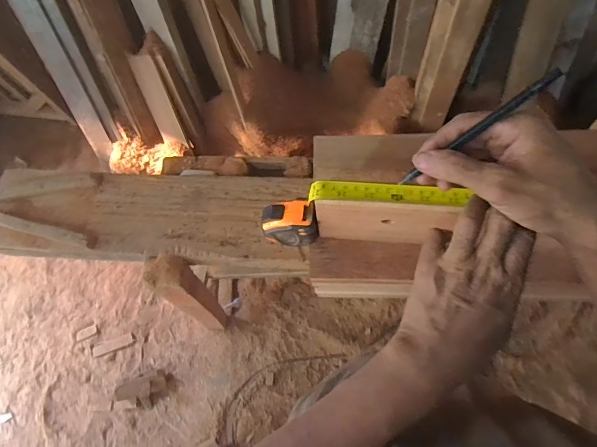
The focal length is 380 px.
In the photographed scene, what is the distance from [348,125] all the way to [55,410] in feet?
4.511

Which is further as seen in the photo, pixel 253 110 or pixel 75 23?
pixel 253 110

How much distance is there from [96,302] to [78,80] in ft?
2.522

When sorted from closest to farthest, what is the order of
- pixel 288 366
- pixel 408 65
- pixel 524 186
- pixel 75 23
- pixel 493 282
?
pixel 524 186 < pixel 493 282 < pixel 75 23 < pixel 408 65 < pixel 288 366

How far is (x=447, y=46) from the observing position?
3.453 ft

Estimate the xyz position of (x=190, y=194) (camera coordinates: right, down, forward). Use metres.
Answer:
(-0.200, -0.055, 0.714)

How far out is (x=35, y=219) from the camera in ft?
2.313

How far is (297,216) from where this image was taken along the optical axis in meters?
0.426

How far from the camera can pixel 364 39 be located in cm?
123.1

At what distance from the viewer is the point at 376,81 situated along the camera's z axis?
1357 millimetres

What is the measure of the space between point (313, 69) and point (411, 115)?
0.369 meters

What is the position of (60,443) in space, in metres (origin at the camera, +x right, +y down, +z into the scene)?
(-0.762, 0.706, 1.232)

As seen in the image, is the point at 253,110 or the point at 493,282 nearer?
the point at 493,282

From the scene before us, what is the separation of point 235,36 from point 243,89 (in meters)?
0.147

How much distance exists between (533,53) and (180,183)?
1.011m

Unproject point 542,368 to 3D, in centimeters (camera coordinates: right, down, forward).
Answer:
(79.4, 47.3, 124.9)

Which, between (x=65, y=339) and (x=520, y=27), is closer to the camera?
(x=520, y=27)

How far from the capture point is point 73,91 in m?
1.080

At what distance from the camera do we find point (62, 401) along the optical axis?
128.4 centimetres

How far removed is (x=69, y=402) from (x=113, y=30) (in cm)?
117.2

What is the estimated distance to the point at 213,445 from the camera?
120.2 centimetres

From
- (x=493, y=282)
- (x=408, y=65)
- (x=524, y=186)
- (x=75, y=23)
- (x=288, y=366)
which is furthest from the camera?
(x=288, y=366)

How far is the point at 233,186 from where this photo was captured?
0.701 m
